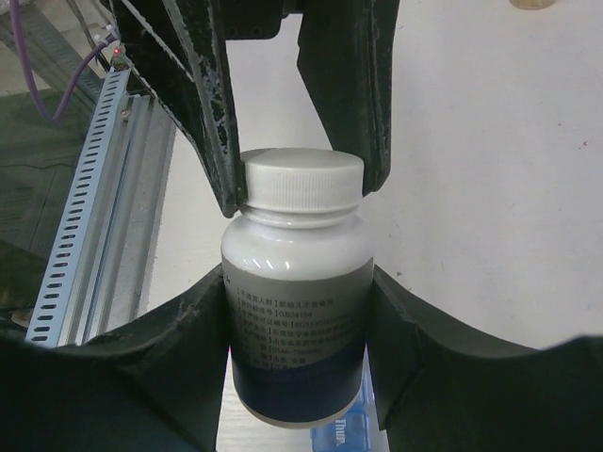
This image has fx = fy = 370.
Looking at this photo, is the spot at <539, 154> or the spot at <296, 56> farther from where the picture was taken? The spot at <296, 56>.
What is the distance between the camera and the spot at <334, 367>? 0.116m.
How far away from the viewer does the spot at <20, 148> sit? 0.945m.
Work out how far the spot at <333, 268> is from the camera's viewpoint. 0.103m.
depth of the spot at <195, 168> 0.399m.
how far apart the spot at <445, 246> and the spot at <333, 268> 0.237m.
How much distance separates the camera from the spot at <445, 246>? 0.311m.
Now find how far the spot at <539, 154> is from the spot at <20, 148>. 1.142m.
